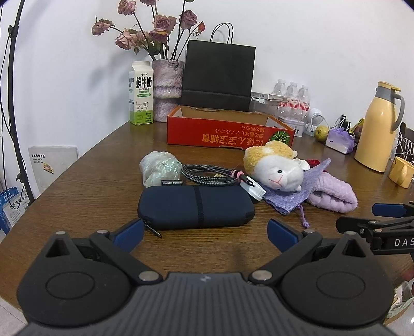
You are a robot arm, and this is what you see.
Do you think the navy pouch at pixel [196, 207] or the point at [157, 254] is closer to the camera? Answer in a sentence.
Between the navy pouch at pixel [196, 207] and the point at [157, 254], the lens is nearest to the point at [157, 254].
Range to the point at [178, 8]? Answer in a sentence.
Looking through the camera, the point at [178, 8] is about 0.591 metres away.
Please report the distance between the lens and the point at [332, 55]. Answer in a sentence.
Along the camera's viewing axis, the point at [332, 55] is 0.674 metres out.
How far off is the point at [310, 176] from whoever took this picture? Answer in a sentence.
The distance from the camera to the point at [310, 176] is 0.287 metres.
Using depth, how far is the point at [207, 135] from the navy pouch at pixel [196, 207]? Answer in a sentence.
The straight-line distance between the point at [207, 135] and the navy pouch at pixel [196, 207] is 0.279 metres.
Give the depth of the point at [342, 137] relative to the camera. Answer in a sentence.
The estimated depth of the point at [342, 137] from the camera is 0.589 metres.
